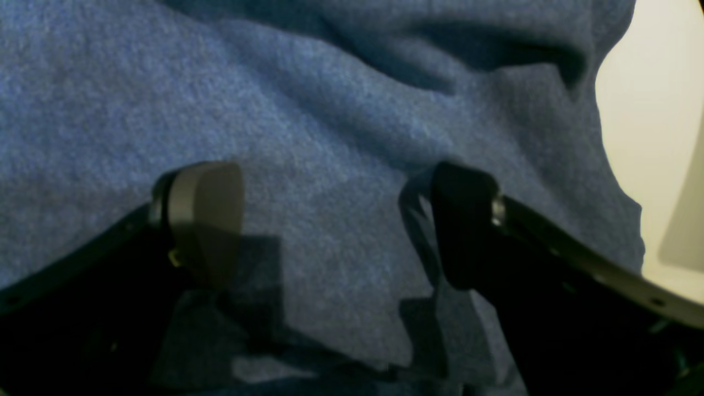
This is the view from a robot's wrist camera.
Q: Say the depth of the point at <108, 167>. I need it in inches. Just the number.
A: 3.6
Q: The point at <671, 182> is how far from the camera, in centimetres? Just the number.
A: 20.4
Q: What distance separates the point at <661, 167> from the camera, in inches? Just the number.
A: 7.9
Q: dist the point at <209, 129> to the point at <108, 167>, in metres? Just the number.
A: 0.032
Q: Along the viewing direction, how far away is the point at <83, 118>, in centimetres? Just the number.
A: 9.0
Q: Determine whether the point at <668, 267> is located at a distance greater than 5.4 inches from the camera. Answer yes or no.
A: Yes.
